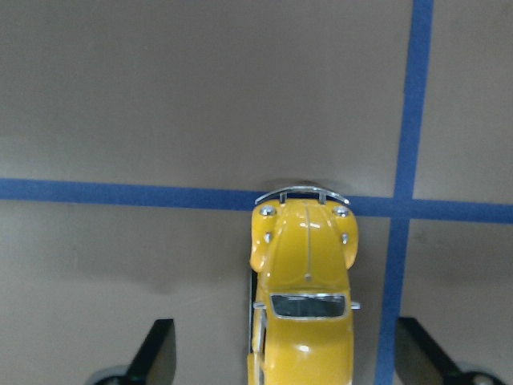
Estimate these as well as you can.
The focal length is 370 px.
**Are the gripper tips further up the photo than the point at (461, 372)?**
yes

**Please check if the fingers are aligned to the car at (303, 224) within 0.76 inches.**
no

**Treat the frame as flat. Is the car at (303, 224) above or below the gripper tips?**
above

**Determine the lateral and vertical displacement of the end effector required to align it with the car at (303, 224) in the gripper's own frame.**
0.3 inches to the right, 1.7 inches up

